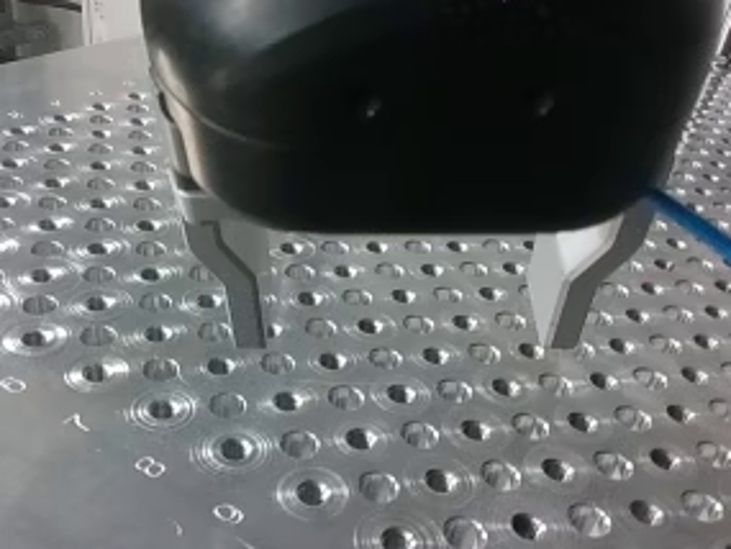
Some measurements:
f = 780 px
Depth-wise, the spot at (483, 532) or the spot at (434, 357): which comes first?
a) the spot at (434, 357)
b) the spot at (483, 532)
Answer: b
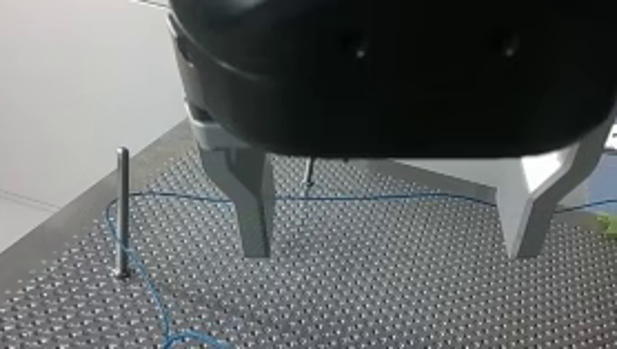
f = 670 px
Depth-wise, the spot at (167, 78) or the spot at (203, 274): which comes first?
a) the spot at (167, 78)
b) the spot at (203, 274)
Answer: b
